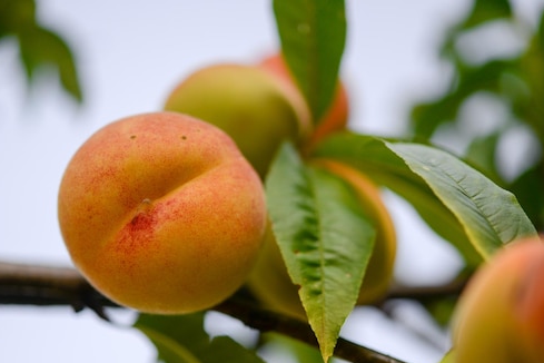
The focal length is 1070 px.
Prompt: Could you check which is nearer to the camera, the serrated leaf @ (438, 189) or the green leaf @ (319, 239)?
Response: the serrated leaf

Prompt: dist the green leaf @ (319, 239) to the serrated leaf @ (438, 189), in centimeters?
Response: 5.6 centimeters

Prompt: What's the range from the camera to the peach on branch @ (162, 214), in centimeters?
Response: 32.2 centimeters

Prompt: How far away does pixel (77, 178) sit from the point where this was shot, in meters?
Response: 0.327 meters

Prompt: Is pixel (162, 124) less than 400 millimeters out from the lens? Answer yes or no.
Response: yes

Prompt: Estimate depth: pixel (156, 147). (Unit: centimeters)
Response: 33.1 centimeters

